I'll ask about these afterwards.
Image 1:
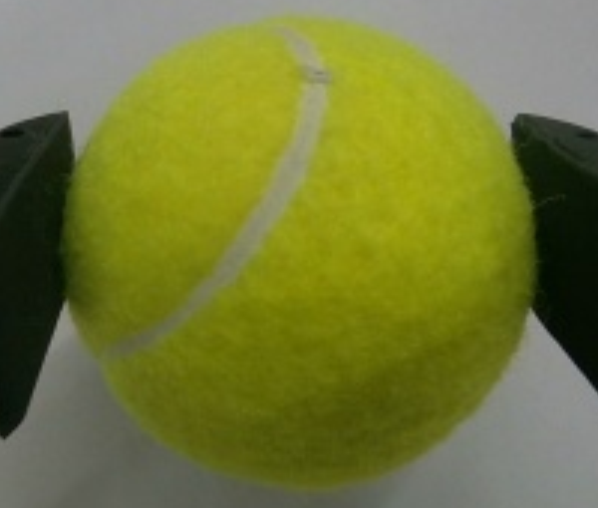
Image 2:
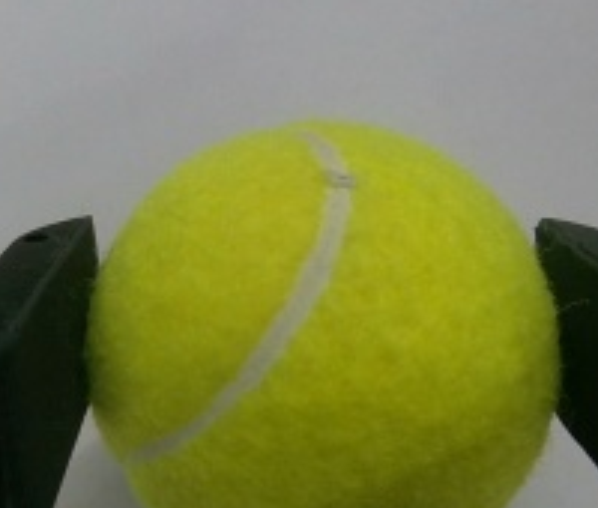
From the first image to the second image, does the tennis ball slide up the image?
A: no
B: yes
A: no
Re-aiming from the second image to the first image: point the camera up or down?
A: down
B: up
A: down
